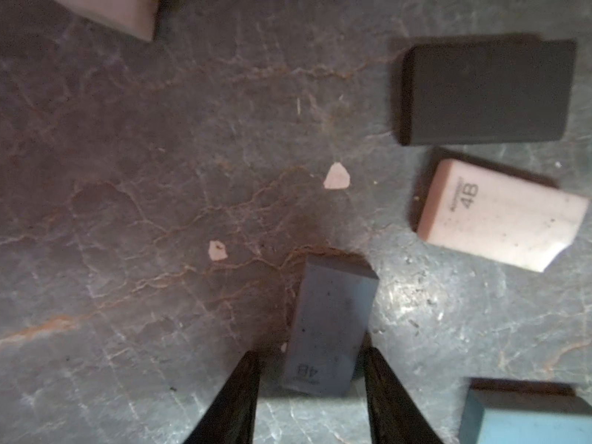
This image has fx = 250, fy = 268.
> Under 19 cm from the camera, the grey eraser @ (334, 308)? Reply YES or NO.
YES
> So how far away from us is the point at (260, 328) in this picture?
9.6 cm, roughly.
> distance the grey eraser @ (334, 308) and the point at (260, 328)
3.2 cm or so.
